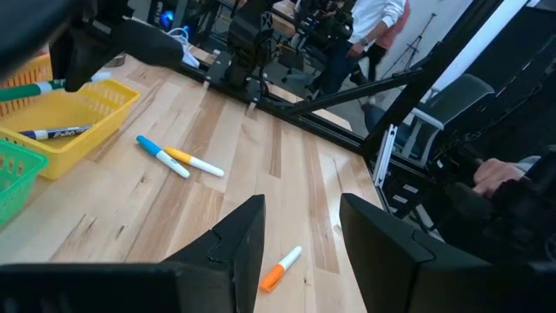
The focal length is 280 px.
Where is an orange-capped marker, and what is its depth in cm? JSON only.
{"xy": [273, 277], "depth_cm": 31.7}
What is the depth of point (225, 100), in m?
0.597
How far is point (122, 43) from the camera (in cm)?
24.5
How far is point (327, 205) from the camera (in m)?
0.482
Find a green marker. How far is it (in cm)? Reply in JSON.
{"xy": [36, 89], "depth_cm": 30.1}
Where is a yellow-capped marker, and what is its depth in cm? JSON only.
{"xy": [178, 155], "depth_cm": 38.6}
